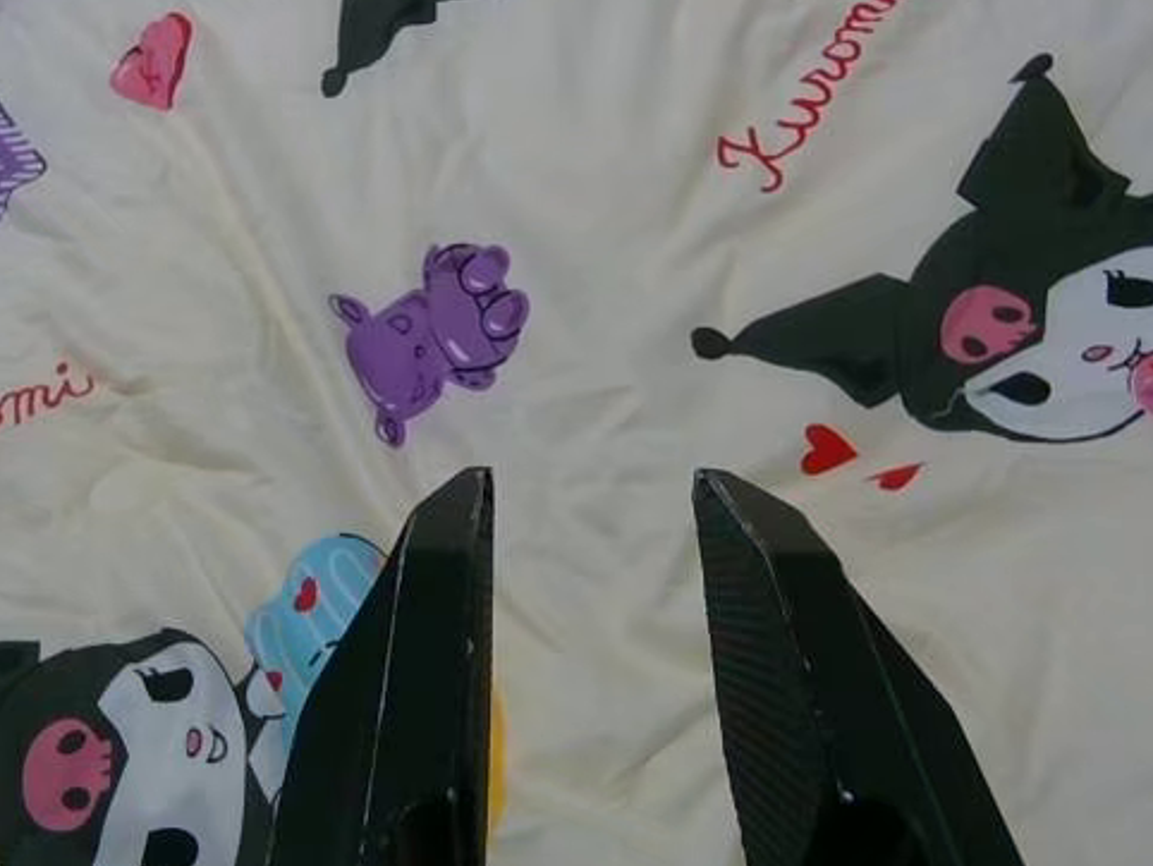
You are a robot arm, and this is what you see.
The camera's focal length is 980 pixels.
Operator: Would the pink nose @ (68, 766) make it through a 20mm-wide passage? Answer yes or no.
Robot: no
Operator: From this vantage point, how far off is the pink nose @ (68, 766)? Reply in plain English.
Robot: Looking through the camera, the pink nose @ (68, 766) is about 391mm away.
